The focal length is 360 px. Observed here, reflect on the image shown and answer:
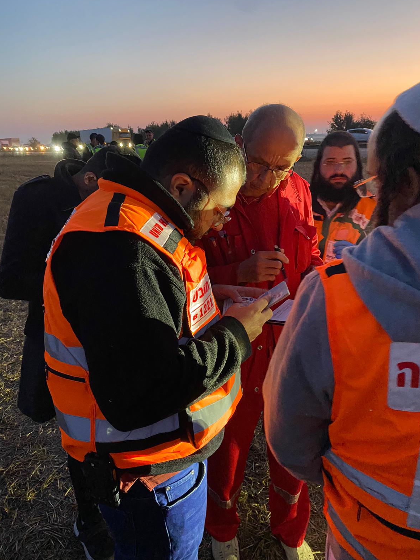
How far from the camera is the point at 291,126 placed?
1.99 metres

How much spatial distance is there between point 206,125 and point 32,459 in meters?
3.15

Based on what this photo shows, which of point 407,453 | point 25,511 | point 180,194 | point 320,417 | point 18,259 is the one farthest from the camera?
point 25,511

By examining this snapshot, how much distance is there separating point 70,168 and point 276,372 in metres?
2.03

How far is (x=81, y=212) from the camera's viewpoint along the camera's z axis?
1.14 metres

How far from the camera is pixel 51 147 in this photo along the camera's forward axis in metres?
61.2

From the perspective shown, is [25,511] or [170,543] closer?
[170,543]

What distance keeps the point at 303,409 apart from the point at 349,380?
0.23 metres

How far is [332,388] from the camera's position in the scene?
38.3 inches

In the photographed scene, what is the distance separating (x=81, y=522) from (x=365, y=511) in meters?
2.11

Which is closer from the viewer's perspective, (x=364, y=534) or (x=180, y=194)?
(x=364, y=534)

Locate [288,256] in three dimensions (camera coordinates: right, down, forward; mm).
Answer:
(476, -145, 2150)

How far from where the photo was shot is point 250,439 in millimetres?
2210

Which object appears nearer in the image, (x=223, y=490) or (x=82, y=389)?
(x=82, y=389)

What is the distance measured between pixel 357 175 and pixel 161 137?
260cm

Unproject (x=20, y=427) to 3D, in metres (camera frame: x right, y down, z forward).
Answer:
(-1.82, 1.42, 3.43)

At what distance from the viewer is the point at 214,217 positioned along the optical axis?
4.79 ft

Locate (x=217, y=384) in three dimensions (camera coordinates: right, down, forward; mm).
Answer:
(28, 363, 1235)

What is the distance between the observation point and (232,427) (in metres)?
2.14

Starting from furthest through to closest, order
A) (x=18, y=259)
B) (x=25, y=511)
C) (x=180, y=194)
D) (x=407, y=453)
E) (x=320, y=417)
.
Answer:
(x=25, y=511) → (x=18, y=259) → (x=180, y=194) → (x=320, y=417) → (x=407, y=453)

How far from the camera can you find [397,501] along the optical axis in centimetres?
94

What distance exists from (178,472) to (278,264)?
1.14m

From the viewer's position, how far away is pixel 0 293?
2123 millimetres
